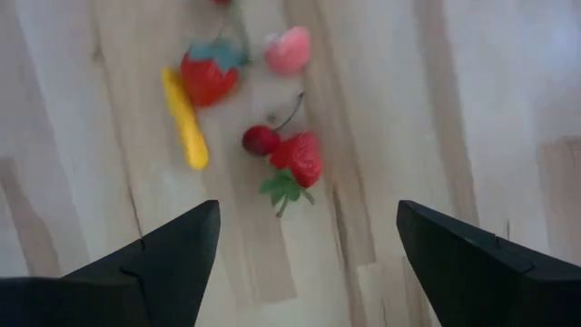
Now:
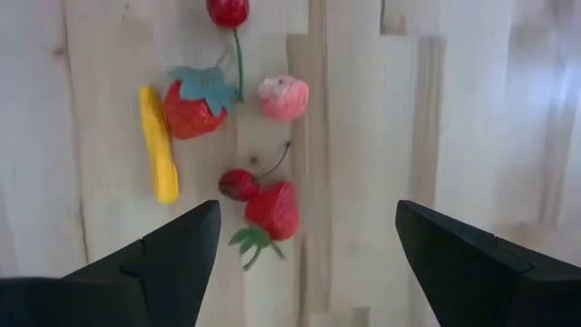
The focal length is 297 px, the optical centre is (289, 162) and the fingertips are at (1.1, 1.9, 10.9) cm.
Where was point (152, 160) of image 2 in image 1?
[180, 131]
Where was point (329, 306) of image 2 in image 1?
[376, 258]
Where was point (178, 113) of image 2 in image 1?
[193, 77]
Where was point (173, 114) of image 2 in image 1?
[190, 79]
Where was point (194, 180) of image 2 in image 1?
[221, 144]
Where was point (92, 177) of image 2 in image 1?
[133, 156]
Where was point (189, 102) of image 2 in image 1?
[198, 63]
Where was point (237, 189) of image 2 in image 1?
[259, 143]
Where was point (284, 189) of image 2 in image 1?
[303, 135]
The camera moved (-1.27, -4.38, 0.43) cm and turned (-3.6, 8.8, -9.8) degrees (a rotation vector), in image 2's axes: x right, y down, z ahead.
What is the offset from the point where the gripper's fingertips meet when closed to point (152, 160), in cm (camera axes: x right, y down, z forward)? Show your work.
In image 1: (180, 131)
Lens distortion: small
Corrected for the turn = (180, 131) rotated by (3.6, -8.8, 9.8) degrees = (133, 85)
Parallax in y = 85 - 160 = -75 px
Pixels from centre = 85 - 162 = -77 px
Depth = (focal length * move down - pixels from centre * move ahead) / parallax = (297 * (-4.38) - (-77) * 0.43) / (-75) = (-1300.86 - (-33.11)) / (-75) = -1267.75 / (-75) = 16.9 cm
Right of the camera = (x - centre x) * depth / focal length = (152 - 289) * 16.9 / 297 = -7.8 cm
Down from the camera = (y - centre y) * depth / focal length = (160 - 162) * 16.9 / 297 = -0.1 cm
From the fingertips = (right, down, depth) - fingertips = (-7.8, -0.1, 16.9) - (1.1, 1.9, 10.9) = (-8.9, -2.0, 6.0) cm
Between the fingers? no
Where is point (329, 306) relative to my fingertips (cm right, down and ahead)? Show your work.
In image 1: (376, 258)
Lens distortion: small
Corrected for the turn = (376, 258) rotated by (3.6, -8.8, 9.8) degrees = (312, 244)
Parallax in y = 244 - 306 = -62 px
Pixels from centre = 244 - 162 = 82 px
Depth = (focal length * move down - pixels from centre * move ahead) / parallax = (297 * (-4.38) - 82 * 0.43) / (-62) = (-1300.86 - 35.26) / (-62) = -1336.12 / (-62) = 21.6 cm
Right of the camera = (x - centre x) * depth / focal length = (329 - 289) * 21.6 / 297 = 2.9 cm
Down from the camera = (y - centre y) * depth / focal length = (306 - 162) * 21.6 / 297 = 10.5 cm
From the fingertips = (right, down, depth) - fingertips = (2.9, 10.5, 21.6) - (1.1, 1.9, 10.9) = (1.8, 8.6, 10.7) cm
Between the fingers? no
